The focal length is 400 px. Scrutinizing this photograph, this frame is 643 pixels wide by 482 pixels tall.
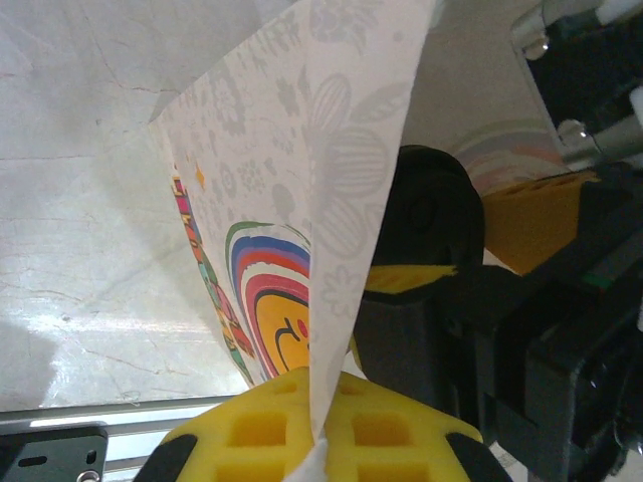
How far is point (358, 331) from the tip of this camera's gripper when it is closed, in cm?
4.7

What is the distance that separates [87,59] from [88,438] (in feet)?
0.86

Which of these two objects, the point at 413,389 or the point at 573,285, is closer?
the point at 573,285

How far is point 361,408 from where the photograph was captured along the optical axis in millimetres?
71

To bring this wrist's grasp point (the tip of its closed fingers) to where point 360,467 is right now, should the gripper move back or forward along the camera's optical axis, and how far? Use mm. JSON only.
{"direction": "back", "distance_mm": 36}

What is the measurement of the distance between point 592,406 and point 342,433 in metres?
0.06

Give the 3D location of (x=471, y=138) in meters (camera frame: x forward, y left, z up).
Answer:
(0.405, -0.161, 0.108)

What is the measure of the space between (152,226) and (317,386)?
25.0 centimetres

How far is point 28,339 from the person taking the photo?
10.24 inches

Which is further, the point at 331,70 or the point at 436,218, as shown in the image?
the point at 436,218

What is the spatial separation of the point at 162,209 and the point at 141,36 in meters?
0.12

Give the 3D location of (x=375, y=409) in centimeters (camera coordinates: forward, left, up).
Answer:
(7.1, -1.1, -3.0)

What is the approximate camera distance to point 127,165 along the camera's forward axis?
0.27 m

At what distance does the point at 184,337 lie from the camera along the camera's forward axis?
0.31 m

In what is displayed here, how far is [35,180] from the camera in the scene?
24.7 cm

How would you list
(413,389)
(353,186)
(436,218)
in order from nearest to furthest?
(353,186) < (413,389) < (436,218)

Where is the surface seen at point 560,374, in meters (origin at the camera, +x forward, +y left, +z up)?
(0.079, -0.049, -0.027)

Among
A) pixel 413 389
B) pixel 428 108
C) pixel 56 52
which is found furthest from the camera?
pixel 428 108

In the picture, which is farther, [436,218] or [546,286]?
[436,218]

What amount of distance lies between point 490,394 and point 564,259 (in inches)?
1.51

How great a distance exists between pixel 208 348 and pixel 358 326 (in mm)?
219

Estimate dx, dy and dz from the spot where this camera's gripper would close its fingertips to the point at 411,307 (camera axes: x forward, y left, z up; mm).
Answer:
(11, -24, 18)

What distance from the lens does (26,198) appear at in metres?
0.25

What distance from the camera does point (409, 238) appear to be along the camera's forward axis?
164 mm

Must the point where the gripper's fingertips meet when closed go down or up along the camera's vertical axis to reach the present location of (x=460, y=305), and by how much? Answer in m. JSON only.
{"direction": "up", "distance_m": 0.020}

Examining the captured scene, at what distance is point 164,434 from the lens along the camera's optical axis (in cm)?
31.6

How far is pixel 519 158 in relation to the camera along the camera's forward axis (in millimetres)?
416
